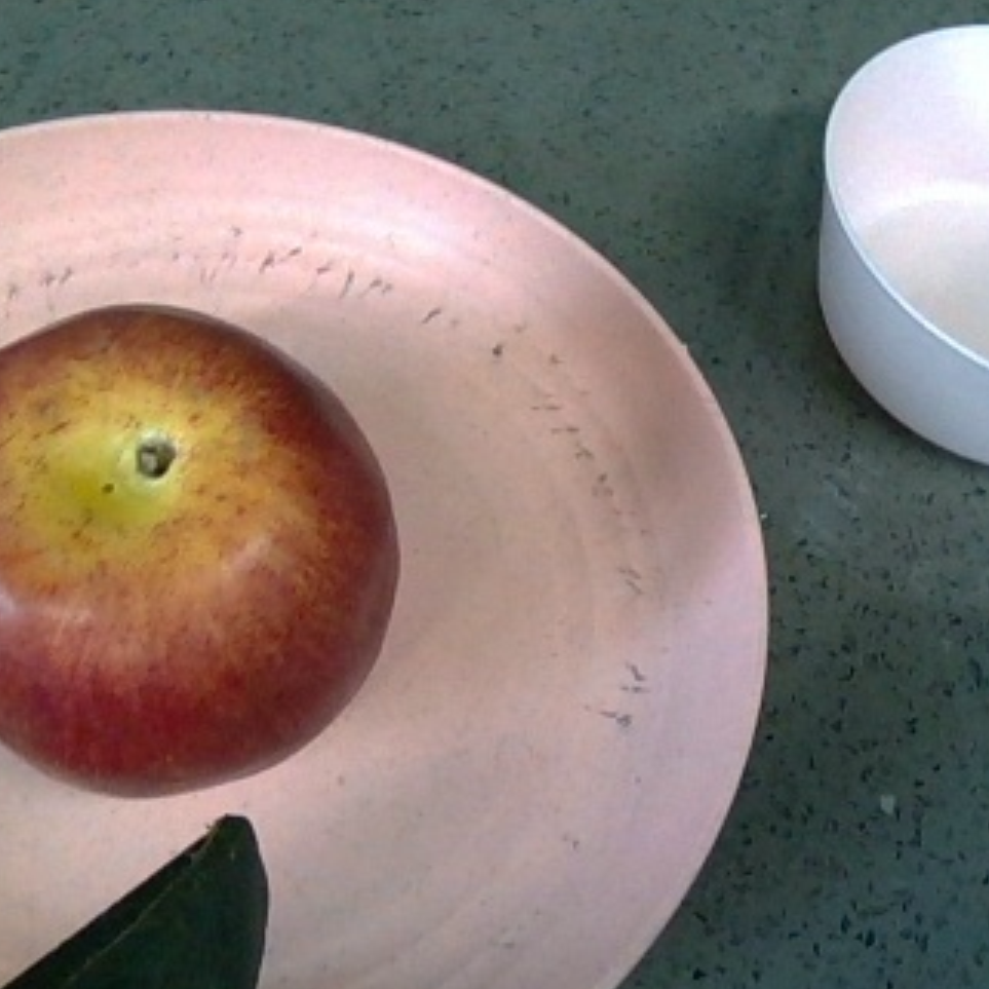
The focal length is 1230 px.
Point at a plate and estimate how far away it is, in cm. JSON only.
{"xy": [500, 824], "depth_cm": 23.5}
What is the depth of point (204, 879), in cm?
9.0
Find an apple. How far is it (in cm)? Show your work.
Location: (143, 556)
Opposite edges: (36, 334), (255, 772)
Apparent span = sqrt((255 - 36)^2 + (772 - 334)^2) = 490 px
Physical span ≈ 7.4 cm
Depth = focal length * physical span / apparent span = 1230 * 7.4 / 490 = 18.6 cm
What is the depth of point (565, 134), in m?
0.337
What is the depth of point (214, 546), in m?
0.176
